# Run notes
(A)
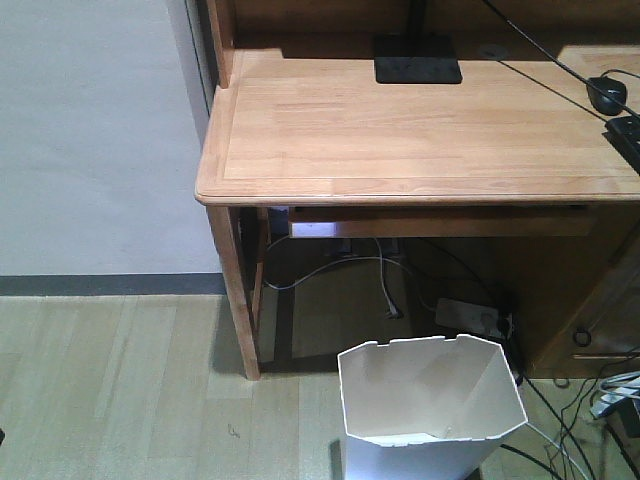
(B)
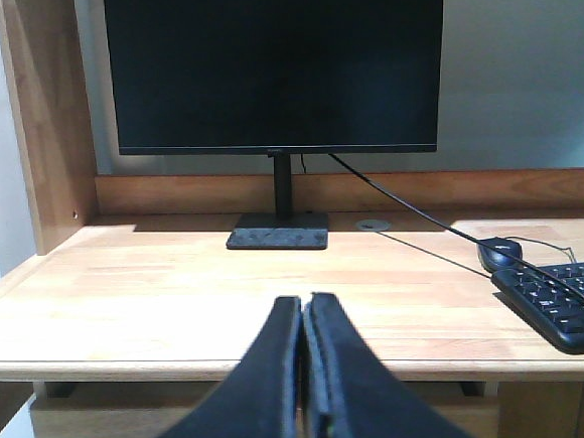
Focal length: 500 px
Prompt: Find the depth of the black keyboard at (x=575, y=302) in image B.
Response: ~58.2 centimetres.

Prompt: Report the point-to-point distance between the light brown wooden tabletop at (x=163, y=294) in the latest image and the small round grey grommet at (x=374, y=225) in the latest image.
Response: ~42.2 centimetres.

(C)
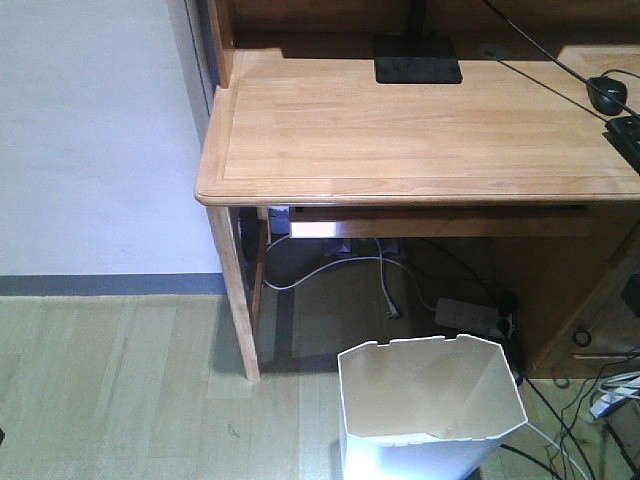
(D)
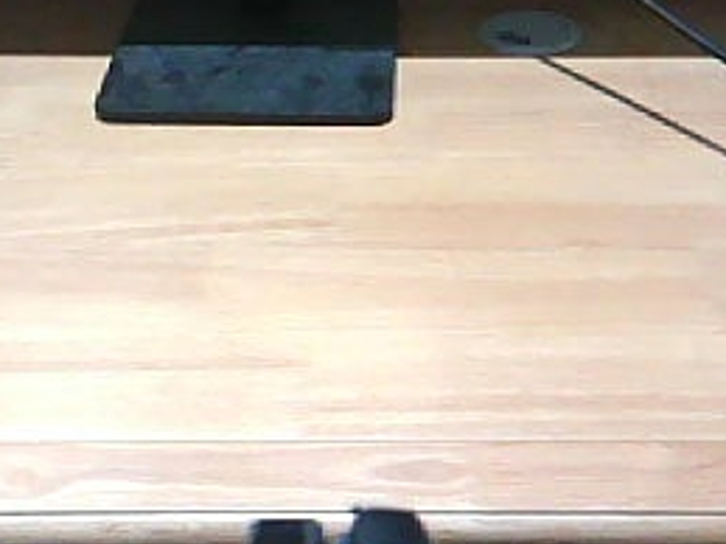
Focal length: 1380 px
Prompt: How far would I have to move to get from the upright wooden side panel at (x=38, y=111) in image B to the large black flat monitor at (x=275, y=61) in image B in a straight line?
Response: ~38.4 centimetres.

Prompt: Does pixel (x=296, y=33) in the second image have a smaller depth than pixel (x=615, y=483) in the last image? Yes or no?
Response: No.

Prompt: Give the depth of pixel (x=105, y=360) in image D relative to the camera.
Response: ~62.7 centimetres.

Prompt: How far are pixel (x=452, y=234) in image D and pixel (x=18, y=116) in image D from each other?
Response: ~27.8 centimetres.

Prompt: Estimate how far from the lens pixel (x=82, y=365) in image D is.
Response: ~62.4 centimetres.

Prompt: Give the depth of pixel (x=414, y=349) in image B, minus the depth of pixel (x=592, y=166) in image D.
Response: -20.2 centimetres.

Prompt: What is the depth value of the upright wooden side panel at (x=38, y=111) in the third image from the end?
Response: ~80.6 centimetres.

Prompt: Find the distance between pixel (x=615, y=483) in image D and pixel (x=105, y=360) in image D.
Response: ~23.3 centimetres.

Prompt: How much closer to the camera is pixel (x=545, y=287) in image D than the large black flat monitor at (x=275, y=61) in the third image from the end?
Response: 13.2 centimetres.

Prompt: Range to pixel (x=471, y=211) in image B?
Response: ~99.2 centimetres.

